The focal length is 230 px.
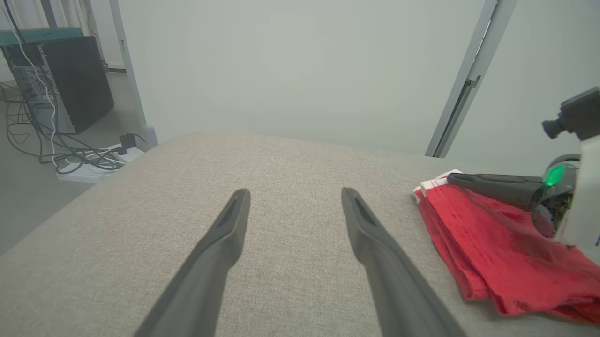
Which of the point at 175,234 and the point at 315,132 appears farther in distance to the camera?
the point at 315,132

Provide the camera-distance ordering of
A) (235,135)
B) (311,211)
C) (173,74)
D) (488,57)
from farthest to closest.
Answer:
(173,74) → (488,57) → (235,135) → (311,211)

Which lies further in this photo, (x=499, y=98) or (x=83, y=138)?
(x=83, y=138)

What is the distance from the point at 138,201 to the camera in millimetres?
288

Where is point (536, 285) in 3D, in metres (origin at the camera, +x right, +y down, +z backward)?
(0.201, 0.090, -0.183)

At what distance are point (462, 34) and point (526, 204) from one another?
1.909 ft

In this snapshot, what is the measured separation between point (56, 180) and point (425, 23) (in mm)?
1444

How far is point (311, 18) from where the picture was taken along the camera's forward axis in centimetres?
59.6

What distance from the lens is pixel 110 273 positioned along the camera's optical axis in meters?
0.206

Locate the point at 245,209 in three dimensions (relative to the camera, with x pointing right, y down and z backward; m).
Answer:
(-0.022, 0.012, -0.094)

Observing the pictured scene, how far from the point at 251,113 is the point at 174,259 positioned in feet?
2.006

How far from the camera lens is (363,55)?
631 millimetres

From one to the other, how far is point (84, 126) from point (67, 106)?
0.574 feet

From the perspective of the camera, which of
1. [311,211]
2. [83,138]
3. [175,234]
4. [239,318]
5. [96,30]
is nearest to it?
[239,318]

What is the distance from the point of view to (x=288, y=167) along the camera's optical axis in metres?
0.369

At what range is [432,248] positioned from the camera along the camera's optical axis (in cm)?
24.4

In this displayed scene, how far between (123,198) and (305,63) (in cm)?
56.7

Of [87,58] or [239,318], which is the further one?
[87,58]

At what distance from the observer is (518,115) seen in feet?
2.171

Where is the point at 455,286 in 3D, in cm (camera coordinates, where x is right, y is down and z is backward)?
(14.6, 10.0, -21.1)

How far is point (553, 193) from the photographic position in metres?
0.193

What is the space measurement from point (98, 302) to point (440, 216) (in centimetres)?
33.4

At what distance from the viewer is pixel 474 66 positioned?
0.617 metres
